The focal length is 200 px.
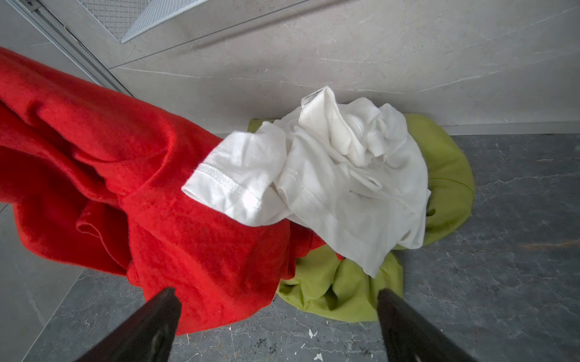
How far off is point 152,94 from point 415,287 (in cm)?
73.2

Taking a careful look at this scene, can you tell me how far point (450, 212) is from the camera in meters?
0.243

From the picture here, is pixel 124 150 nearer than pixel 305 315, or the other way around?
pixel 124 150

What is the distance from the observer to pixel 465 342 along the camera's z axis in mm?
221

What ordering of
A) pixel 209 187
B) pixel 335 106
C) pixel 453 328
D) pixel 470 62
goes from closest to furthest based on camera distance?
pixel 209 187 < pixel 335 106 < pixel 453 328 < pixel 470 62

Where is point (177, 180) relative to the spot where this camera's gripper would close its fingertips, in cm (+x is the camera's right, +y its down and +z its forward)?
(-6.6, -5.1, 4.0)

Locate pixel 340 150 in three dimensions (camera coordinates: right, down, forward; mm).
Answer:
(69, -31, 224)

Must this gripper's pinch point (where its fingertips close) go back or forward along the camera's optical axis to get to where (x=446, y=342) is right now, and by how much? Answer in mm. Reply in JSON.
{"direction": "back", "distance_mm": 33}

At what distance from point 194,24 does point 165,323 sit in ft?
1.497

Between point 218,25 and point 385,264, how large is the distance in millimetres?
448

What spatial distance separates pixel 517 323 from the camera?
0.215 meters

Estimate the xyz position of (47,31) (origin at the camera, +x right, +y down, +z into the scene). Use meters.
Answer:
(-0.547, -0.334, 0.481)

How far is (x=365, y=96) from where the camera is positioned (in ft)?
1.235

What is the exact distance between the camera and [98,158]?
4.94 inches

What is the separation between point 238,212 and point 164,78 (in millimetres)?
544

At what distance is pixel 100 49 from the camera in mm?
521

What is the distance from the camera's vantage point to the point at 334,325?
0.271 m

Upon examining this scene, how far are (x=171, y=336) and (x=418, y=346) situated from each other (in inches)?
3.72

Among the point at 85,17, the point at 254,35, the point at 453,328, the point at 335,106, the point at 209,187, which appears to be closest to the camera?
the point at 209,187

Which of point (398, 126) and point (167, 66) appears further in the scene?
point (167, 66)

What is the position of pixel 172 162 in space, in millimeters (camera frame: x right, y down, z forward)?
(-70, -12, 136)

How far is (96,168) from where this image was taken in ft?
0.421

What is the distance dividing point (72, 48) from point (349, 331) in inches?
32.98

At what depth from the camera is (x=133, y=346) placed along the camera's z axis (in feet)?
0.212

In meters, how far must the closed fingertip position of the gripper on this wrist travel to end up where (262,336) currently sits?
0.260

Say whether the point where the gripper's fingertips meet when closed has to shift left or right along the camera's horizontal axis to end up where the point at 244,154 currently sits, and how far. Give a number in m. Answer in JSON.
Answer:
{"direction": "left", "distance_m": 0.022}

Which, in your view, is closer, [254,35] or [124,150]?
[124,150]
